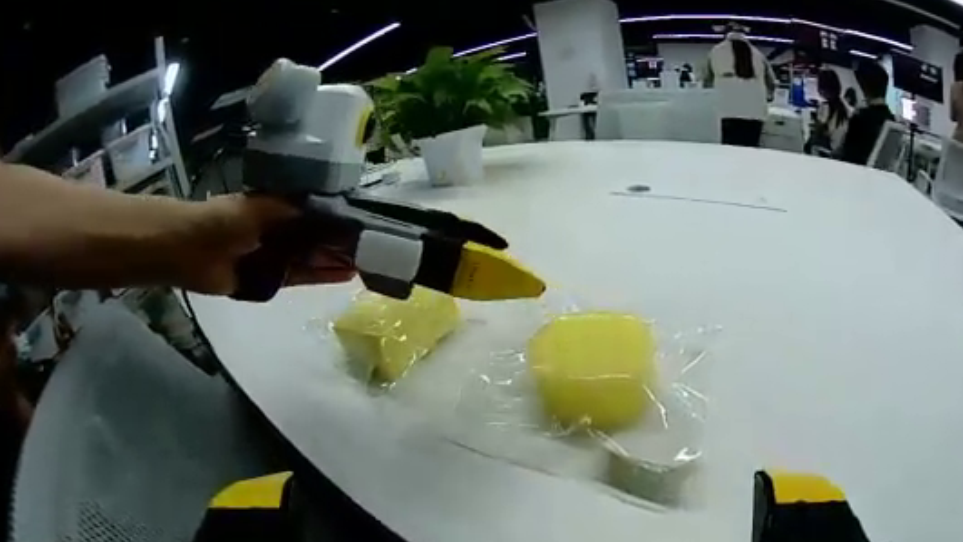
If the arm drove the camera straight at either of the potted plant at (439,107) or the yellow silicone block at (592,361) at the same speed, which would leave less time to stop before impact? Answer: the yellow silicone block
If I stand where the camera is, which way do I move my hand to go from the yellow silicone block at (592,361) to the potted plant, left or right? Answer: left
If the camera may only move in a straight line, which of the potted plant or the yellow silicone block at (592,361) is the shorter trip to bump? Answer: the yellow silicone block
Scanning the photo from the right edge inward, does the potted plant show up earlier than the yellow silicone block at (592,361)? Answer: no
